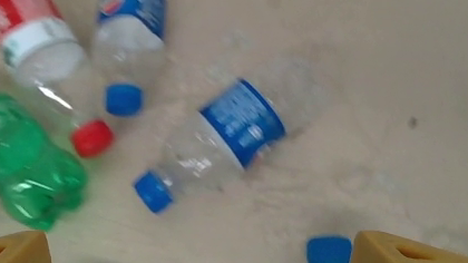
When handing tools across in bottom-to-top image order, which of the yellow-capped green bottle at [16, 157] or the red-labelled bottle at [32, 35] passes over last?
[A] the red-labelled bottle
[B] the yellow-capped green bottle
A
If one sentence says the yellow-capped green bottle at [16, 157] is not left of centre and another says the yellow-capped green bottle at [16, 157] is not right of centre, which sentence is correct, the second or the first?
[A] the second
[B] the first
A
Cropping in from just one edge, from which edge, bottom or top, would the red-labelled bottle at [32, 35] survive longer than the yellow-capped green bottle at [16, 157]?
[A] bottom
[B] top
A
